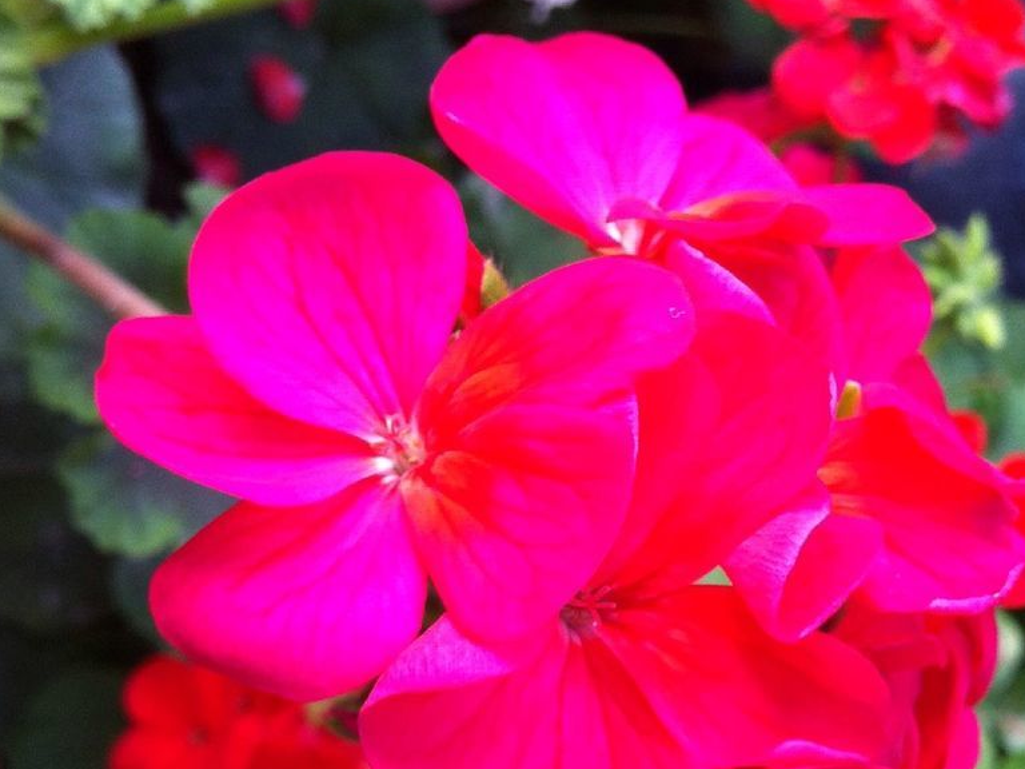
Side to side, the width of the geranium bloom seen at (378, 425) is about forty-three millimetres.
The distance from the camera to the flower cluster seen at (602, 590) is one hundred seventy millimetres.
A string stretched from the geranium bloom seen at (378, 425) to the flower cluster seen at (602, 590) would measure twenty-five millimetres.
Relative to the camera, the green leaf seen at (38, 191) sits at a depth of two hundred ninety-eight millimetres.
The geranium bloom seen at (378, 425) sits one hundred seventy-two millimetres from the camera.
